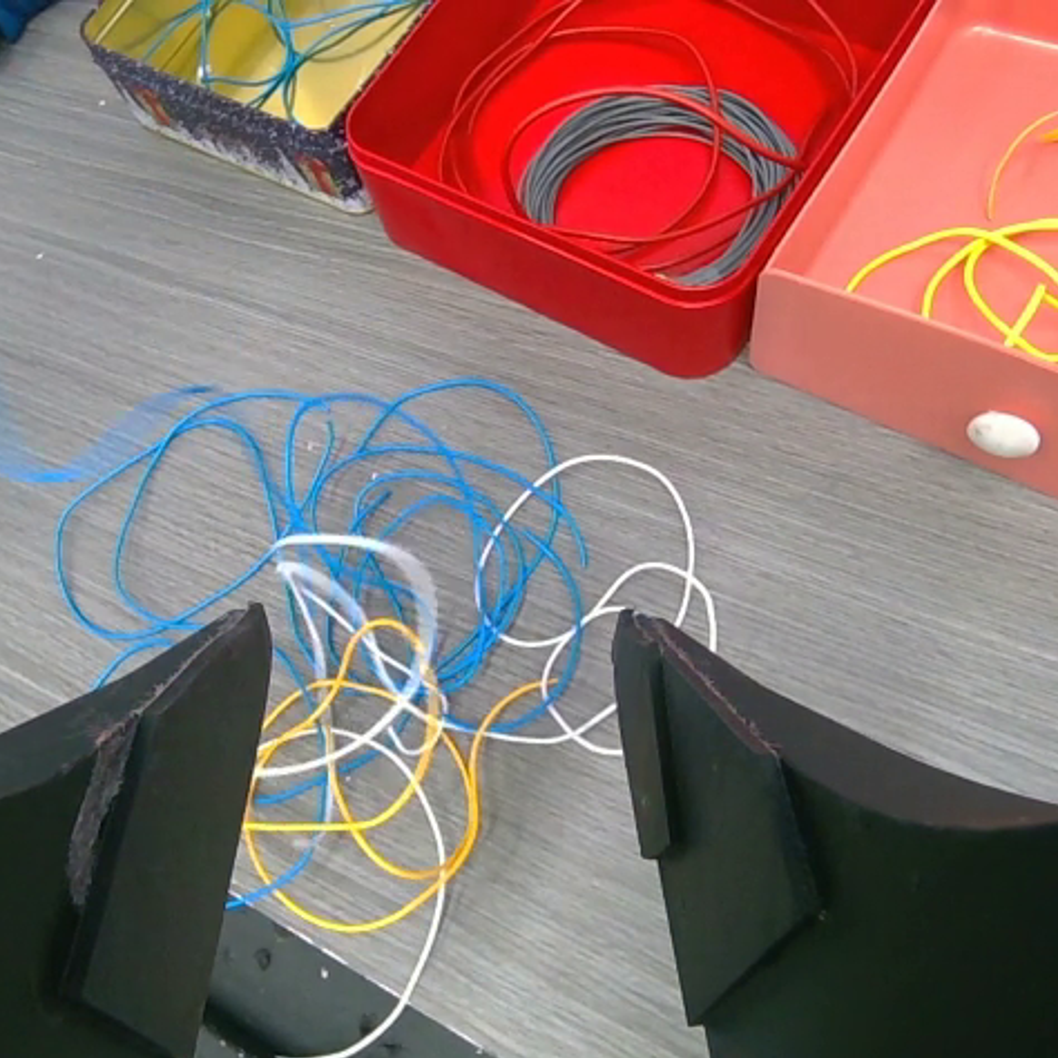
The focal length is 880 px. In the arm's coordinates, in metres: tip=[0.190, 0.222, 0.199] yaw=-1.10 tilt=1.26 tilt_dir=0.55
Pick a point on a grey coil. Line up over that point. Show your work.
Grey coil: pixel (621, 117)
Where the gripper would land: (575, 768)
Error right in the picture ≈ 0.038 m
Error up in the picture ≈ 0.284 m
Picture right, in the arm's axes = (cos(yaw), sin(yaw)) = (cos(-1.10), sin(-1.10)) = (0.454, -0.891)
Picture up, in the arm's axes = (-sin(yaw), cos(yaw)) = (0.891, 0.454)
Move = error right * picture right + error up * picture up = 0.038 * (0.454, -0.891) + 0.284 * (0.891, 0.454) = (0.270, 0.095) m
New position = tip + move = (0.190, 0.222) + (0.270, 0.095) = (0.460, 0.317) m
Length of the move = sqrt(0.270^2 + 0.095^2) = 0.286 m
Lined up before moving (within 0.02 m)? 0.286 >= 0.02, so no
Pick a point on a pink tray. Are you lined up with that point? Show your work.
Pink tray: pixel (987, 65)
Where the gripper would land: (575, 768)
Error right in the picture ≈ 0.192 m
Error up in the picture ≈ 0.285 m
Picture right, in the arm's axes = (cos(yaw), sin(yaw)) = (cos(-1.10), sin(-1.10)) = (0.454, -0.891)
Picture up, in the arm's axes = (-sin(yaw), cos(yaw)) = (0.891, 0.454)
Move = error right * picture right + error up * picture up = 0.192 * (0.454, -0.891) + 0.285 * (0.891, 0.454) = (0.341, -0.042) m
New position = tip + move = (0.190, 0.222) + (0.341, -0.042) = (0.531, 0.180) m
Length of the move = sqrt(0.341^2 + (-0.042)^2) = 0.344 m
Lined up (within 0.02 m)? 0.344 >= 0.02, so no
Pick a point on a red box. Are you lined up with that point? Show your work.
Red box: pixel (681, 329)
Where the gripper would land: (575, 768)
Error right in the picture ≈ 0.052 m
Error up in the picture ≈ 0.153 m
Picture right, in the arm's axes = (cos(yaw), sin(yaw)) = (cos(-1.10), sin(-1.10)) = (0.454, -0.891)
Picture up, in the arm's axes = (-sin(yaw), cos(yaw)) = (0.891, 0.454)
Move = error right * picture right + error up * picture up = 0.052 * (0.454, -0.891) + 0.153 * (0.891, 0.454) = (0.160, 0.023) m
New position = tip + move = (0.190, 0.222) + (0.160, 0.023) = (0.350, 0.245) m
Length of the move = sqrt(0.160^2 + 0.023^2) = 0.162 m
Lined up (within 0.02 m)? 0.162 >= 0.02, so no
